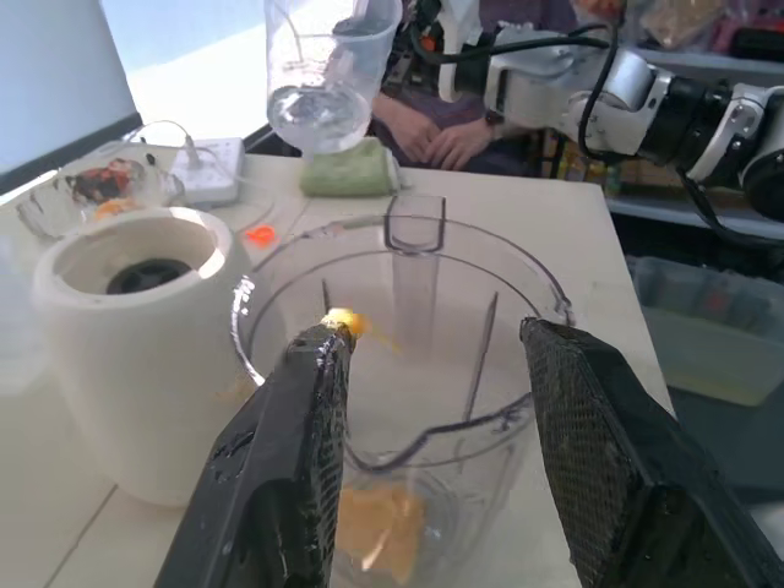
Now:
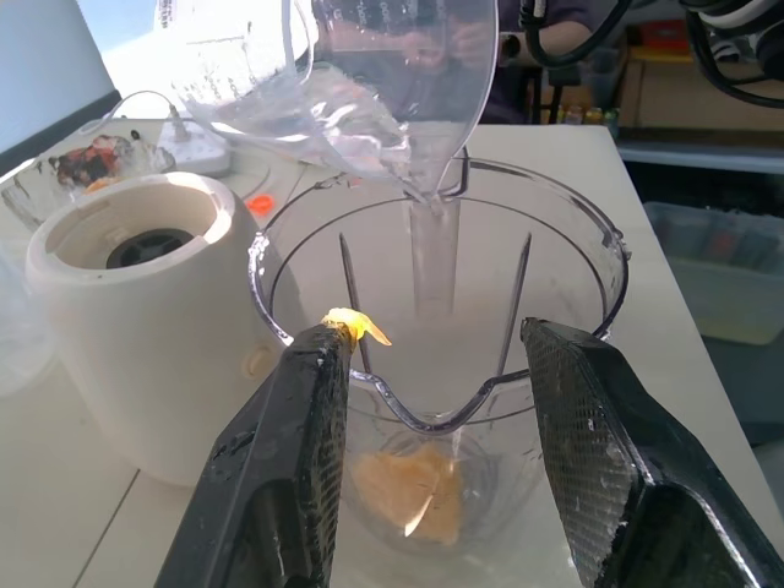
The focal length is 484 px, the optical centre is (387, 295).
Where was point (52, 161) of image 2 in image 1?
[68, 179]
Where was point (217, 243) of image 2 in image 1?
[209, 278]
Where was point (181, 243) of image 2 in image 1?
[178, 274]
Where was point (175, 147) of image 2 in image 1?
[187, 174]
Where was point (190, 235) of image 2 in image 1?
[187, 267]
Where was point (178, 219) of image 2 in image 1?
[178, 251]
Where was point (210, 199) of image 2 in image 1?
[209, 234]
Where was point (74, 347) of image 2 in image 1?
[67, 364]
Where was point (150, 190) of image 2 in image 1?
[154, 222]
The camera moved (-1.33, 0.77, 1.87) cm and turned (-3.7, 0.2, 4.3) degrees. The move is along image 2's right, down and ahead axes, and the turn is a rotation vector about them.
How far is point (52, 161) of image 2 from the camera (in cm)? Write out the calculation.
In image 1: (68, 179)
Lens distortion: small
Without the rotation = (68, 179) rotated by (3.7, -0.2, -4.3) degrees = (51, 170)
Disparity in y = 170 − 161 = 9 px, too small to triangulate
Depth by eye ≈ 57.5 cm
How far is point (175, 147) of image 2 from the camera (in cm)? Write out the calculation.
In image 1: (187, 174)
Lens distortion: small
Without the rotation = (187, 174) rotated by (3.7, -0.2, -4.3) degrees = (172, 156)
Disparity in y = 156 − 147 = 9 px, too small to triangulate
Depth by eye ≈ 63.6 cm
